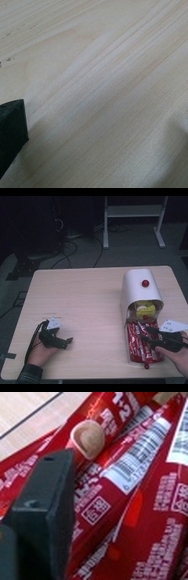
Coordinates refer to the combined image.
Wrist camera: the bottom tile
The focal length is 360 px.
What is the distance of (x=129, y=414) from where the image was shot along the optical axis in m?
0.148

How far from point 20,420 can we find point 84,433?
125 millimetres

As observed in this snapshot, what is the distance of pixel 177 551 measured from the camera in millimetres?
99

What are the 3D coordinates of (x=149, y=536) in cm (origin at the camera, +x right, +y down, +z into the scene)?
(1.6, 1.4, 10.3)

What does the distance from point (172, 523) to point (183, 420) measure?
3.8 cm

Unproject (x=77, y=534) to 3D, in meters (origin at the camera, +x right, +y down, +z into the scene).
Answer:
(-0.005, 0.016, 0.121)

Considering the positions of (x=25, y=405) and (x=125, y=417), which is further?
(x=25, y=405)

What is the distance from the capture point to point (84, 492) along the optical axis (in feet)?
0.421

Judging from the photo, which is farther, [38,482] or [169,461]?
[169,461]

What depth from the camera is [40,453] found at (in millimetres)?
132

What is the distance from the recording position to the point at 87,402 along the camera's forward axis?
138mm

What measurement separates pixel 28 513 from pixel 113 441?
0.080 meters

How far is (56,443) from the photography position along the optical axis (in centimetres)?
13.1

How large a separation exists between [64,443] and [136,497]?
0.034 metres

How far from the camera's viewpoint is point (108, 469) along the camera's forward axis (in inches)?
5.17

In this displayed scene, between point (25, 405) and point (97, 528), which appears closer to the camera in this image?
point (97, 528)

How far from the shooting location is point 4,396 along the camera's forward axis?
259 mm
